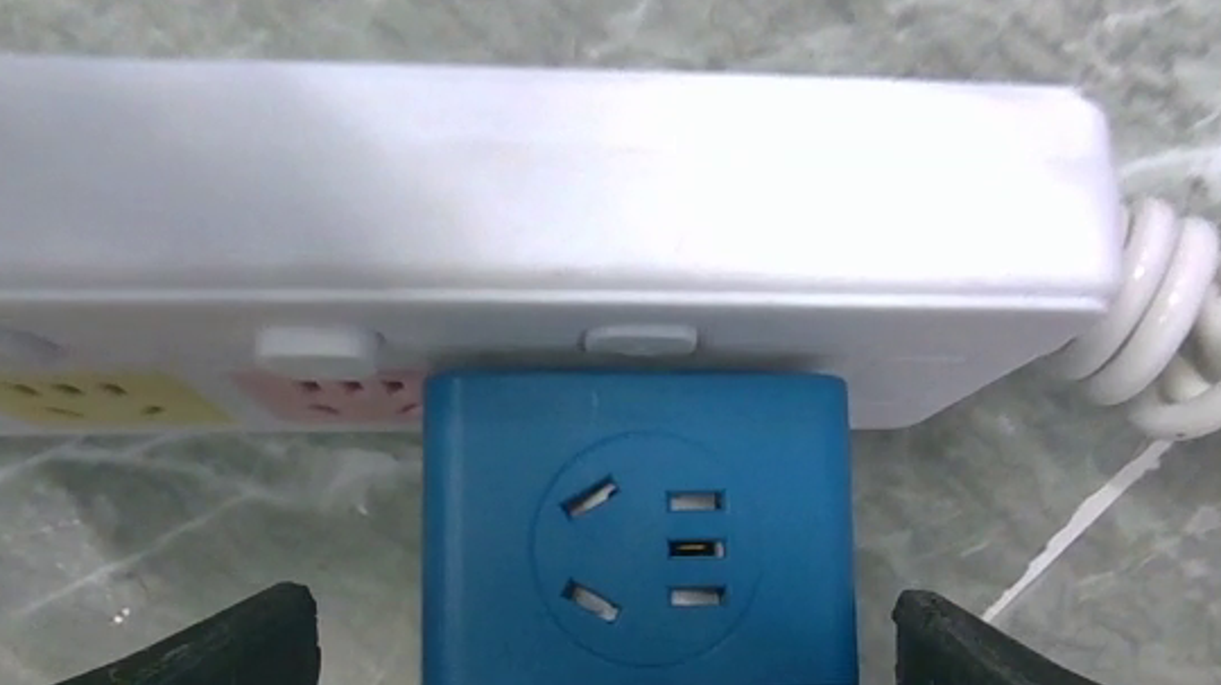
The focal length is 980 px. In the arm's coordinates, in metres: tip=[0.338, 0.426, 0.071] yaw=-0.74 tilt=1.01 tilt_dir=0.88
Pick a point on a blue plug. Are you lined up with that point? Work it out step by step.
Blue plug: at (638, 532)
Going straight down, the gripper lands at: (601, 611)
Error right in the image ~ 0.009 m
Error up in the image ~ 0.010 m
Image right, in the arm's axes = (cos(yaw), sin(yaw)) = (cos(-0.74), sin(-0.74)) = (0.738, -0.674)
Image up, in the arm's axes = (-sin(yaw), cos(yaw)) = (0.674, 0.738)
Move = error right * image right + error up * image up = 0.009 * (0.738, -0.674) + 0.010 * (0.674, 0.738) = (0.013, 0.001) m
Goal = tip + move = (0.338, 0.426) + (0.013, 0.001) = (0.351, 0.427) m
Length of the move = sqrt(0.013**2 + 0.001**2) = 0.013 m
Lined up (within 0.02 m)? 0.013 < 0.02, so yes
